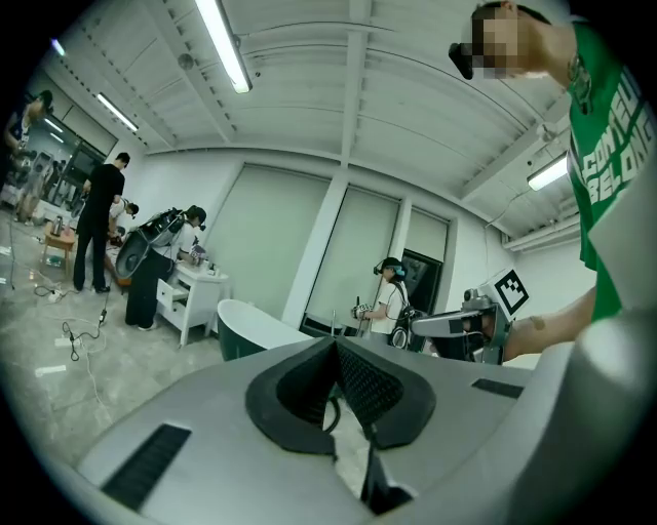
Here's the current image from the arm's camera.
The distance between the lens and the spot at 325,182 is 2.12 m.
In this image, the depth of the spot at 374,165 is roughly 1.77 m.
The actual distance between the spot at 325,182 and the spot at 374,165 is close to 0.72 m.
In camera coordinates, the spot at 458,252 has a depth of 1.77 m.
